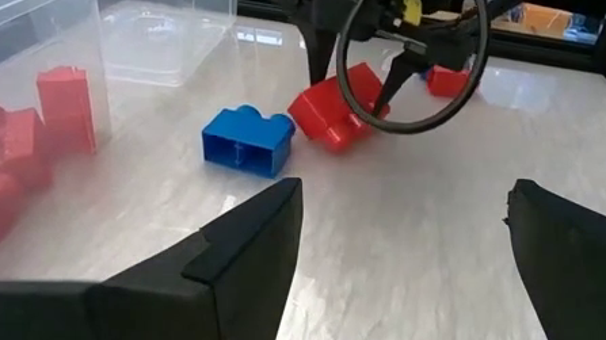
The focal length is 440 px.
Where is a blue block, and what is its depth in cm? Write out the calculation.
Location: (246, 138)
Edge pixels: (204, 127), (288, 149)
Size in the image = √((288 - 204)² + (149 - 127)²) = 87 px
Actual size ≈ 6.9 cm
Depth = focal length · actual size / size in the image = 440 · 6.9 / 87 = 34.9 cm
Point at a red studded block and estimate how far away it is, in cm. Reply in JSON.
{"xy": [63, 83], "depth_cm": 30.6}
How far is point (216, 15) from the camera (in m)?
0.525
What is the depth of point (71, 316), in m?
0.035
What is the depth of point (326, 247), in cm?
30.4
